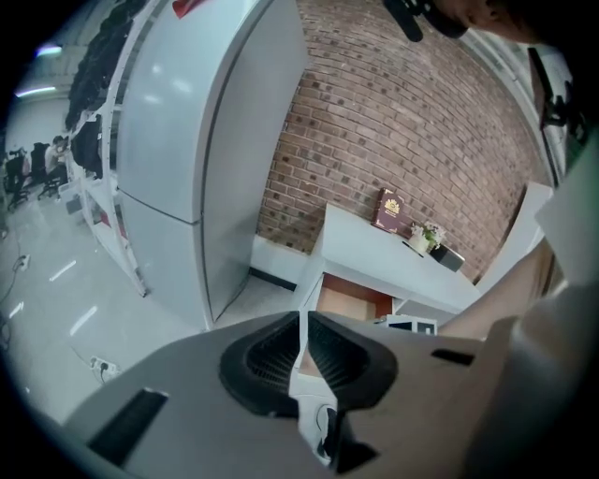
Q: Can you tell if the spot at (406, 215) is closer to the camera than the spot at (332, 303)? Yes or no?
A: no
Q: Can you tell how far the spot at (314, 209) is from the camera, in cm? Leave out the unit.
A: 85.8
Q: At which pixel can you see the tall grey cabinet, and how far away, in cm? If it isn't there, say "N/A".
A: (186, 158), 24.1 centimeters
